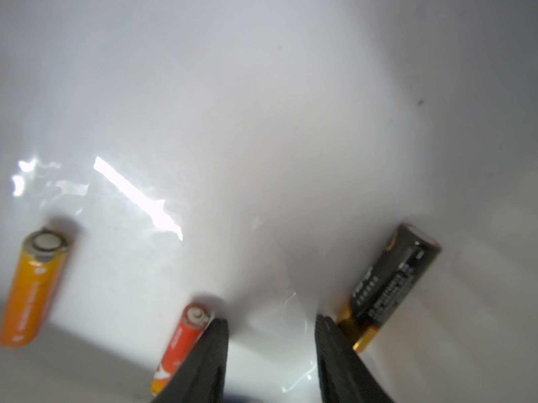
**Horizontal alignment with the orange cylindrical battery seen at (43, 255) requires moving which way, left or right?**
Left, as far as I can tell.

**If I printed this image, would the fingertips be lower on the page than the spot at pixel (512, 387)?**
No.

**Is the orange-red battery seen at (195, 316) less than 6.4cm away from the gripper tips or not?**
yes

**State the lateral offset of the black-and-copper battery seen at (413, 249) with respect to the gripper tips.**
Estimate: 4.6cm right.

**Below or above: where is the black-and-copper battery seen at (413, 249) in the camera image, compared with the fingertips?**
The black-and-copper battery seen at (413, 249) appears above the fingertips in the camera image.

